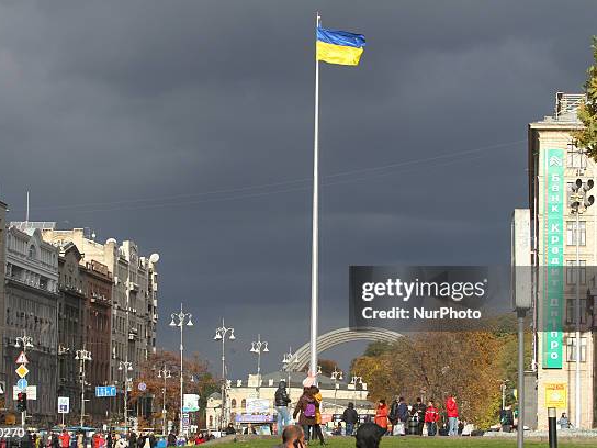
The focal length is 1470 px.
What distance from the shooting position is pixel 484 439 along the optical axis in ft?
175

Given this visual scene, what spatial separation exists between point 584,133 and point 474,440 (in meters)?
21.8

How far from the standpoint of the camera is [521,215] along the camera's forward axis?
61.2 feet

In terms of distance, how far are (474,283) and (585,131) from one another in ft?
156

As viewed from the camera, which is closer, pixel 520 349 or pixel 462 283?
pixel 520 349

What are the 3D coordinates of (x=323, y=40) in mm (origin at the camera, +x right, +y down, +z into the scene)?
(987, -7350, 58820)

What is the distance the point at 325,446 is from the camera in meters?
43.3

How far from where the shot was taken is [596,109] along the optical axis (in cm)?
3220

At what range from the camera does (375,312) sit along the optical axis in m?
60.1

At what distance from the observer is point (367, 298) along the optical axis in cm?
6490

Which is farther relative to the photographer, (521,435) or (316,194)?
(316,194)

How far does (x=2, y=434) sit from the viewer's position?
72903mm

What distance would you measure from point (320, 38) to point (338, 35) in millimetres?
716

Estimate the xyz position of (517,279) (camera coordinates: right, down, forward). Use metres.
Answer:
(2.61, 0.66, 17.56)

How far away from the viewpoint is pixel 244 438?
52738 millimetres

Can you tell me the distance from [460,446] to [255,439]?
893 cm

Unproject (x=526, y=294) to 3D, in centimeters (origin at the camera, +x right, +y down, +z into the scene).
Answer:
(277, 86, 1793)

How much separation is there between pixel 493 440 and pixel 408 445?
6.20 meters

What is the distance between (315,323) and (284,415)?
17.8 ft

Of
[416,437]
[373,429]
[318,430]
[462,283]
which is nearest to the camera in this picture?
[373,429]

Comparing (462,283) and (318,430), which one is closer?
(318,430)

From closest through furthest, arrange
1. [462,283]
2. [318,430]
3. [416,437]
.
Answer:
[318,430] < [416,437] < [462,283]

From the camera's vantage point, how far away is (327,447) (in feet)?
141
